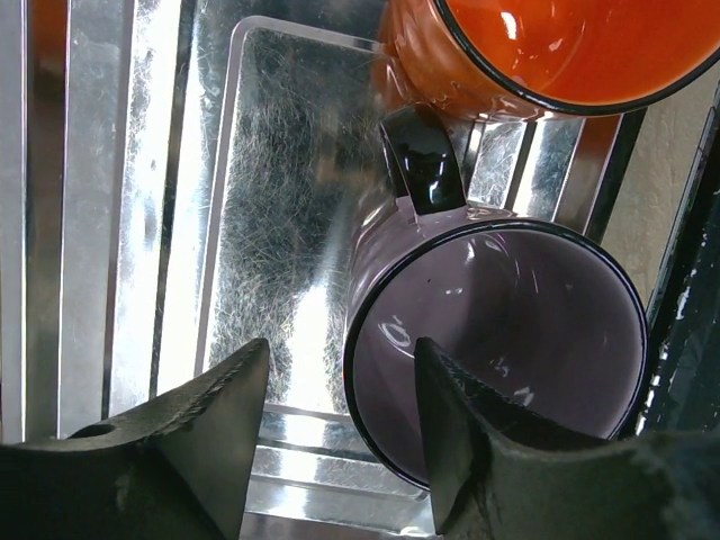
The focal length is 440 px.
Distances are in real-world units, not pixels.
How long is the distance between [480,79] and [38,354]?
0.227 m

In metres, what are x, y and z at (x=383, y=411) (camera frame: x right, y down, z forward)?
(0.006, 0.044, 0.139)

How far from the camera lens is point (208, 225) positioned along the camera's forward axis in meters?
0.199

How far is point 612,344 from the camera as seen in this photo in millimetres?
134

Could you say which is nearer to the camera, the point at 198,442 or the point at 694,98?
the point at 198,442

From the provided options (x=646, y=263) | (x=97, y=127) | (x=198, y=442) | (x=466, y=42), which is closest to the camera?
(x=198, y=442)

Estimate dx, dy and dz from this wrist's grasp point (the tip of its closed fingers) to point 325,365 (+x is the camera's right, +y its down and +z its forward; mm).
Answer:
(-12, 21, 71)

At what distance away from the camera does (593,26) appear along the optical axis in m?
0.165

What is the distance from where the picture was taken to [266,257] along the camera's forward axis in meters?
0.204

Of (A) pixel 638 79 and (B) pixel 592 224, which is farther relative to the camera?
(B) pixel 592 224

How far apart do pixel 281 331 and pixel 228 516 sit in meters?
0.118

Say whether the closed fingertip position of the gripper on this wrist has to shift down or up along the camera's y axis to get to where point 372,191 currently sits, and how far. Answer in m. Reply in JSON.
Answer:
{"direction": "up", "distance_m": 0.062}

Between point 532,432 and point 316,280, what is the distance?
148 mm

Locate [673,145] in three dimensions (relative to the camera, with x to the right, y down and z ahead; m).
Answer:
(0.140, -0.058, 0.197)

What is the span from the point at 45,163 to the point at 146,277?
63mm

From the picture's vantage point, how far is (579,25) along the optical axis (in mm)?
171

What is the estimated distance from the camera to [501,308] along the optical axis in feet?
0.669

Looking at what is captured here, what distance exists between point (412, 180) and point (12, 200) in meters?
0.176

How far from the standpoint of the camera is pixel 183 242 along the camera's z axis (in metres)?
0.201

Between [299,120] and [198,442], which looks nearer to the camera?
[198,442]

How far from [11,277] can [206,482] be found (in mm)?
172

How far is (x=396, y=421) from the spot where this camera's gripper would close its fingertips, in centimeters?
3.0

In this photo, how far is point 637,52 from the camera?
131 mm

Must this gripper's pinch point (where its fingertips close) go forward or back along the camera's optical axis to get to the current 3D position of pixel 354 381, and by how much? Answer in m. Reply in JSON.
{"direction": "back", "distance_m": 0.024}

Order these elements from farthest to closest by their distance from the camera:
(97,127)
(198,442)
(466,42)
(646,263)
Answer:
(646,263) > (97,127) > (466,42) > (198,442)

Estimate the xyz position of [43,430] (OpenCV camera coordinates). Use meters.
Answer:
(-0.163, 0.079, 0.219)

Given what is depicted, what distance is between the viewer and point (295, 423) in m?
0.227
